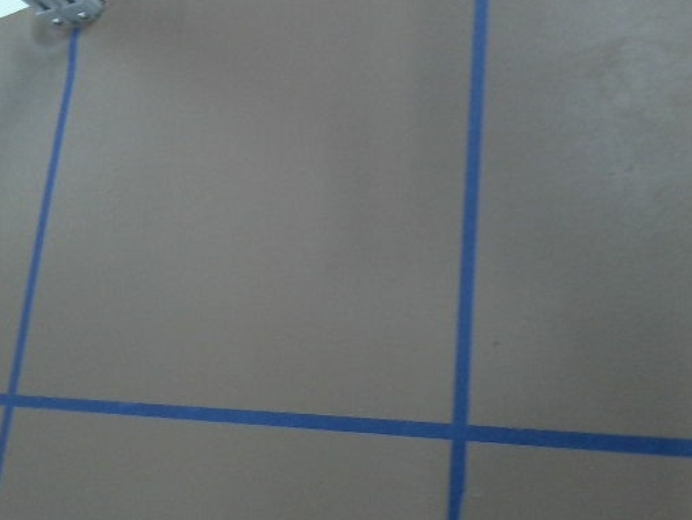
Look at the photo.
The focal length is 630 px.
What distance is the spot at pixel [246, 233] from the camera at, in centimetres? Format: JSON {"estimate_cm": 50.1}
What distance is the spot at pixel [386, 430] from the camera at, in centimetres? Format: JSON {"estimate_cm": 42.4}
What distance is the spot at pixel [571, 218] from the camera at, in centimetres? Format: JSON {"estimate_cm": 41.6}
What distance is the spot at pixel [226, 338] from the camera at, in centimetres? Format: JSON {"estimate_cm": 48.4}
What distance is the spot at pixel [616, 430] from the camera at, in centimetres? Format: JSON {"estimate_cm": 37.7}
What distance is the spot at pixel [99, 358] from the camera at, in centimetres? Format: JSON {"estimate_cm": 52.1}
